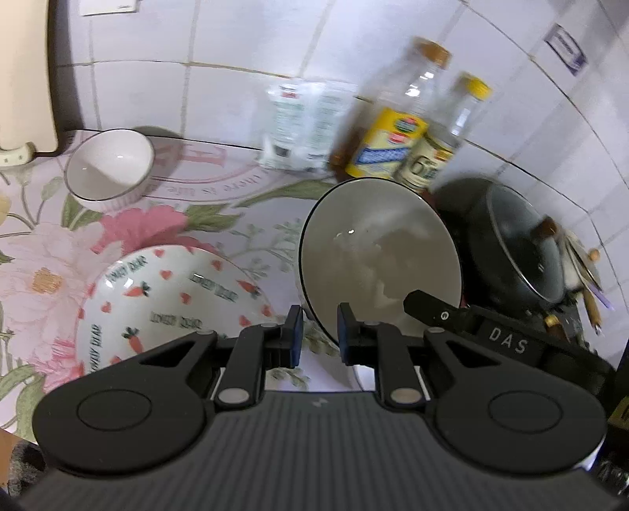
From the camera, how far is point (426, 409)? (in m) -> 0.055 meters
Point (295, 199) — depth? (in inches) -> 16.8 inches
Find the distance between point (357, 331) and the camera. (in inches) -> 4.2 inches
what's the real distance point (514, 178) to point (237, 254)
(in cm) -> 62.0 centimeters
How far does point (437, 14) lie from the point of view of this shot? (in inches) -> 10.1 inches
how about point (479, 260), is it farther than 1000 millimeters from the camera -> nope
